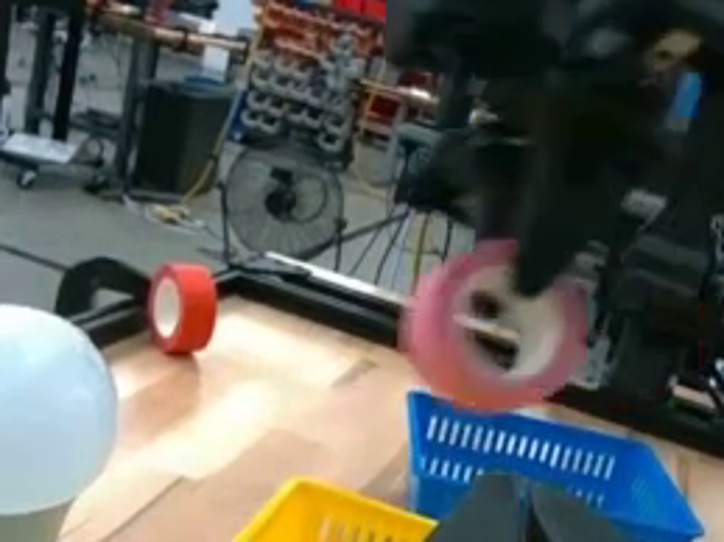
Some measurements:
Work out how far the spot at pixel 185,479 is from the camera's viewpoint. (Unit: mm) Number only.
490
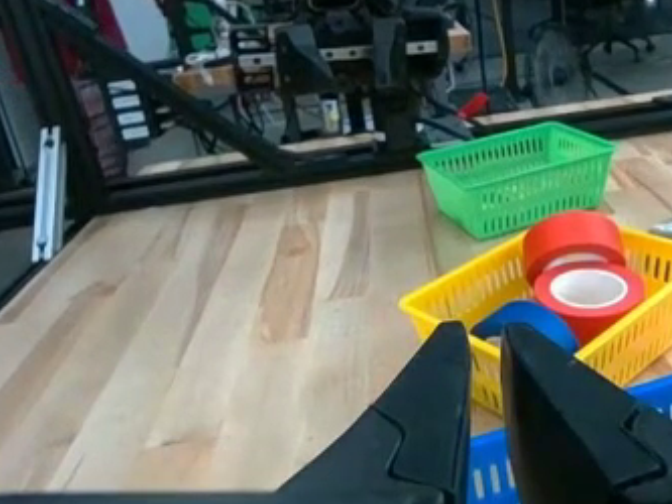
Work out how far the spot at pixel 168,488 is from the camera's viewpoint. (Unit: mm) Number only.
357
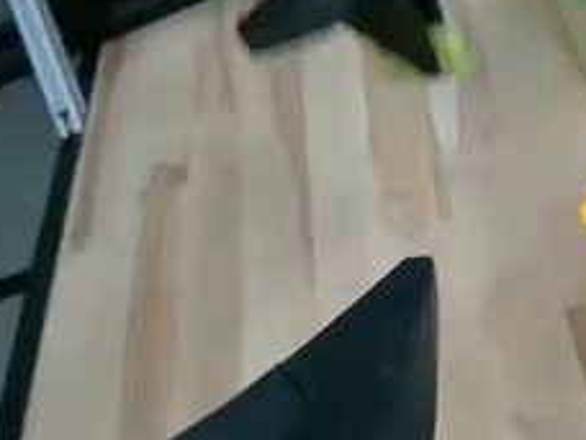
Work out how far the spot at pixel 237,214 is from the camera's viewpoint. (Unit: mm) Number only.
560
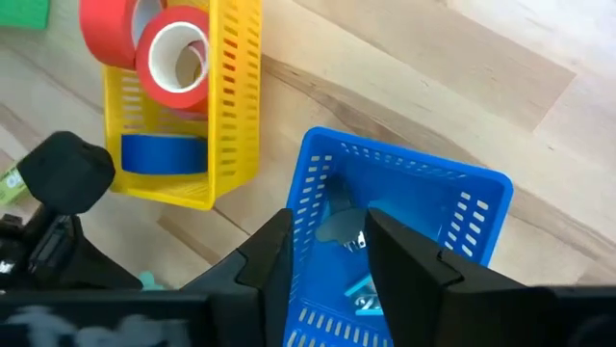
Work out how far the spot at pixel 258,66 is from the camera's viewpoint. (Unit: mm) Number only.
229
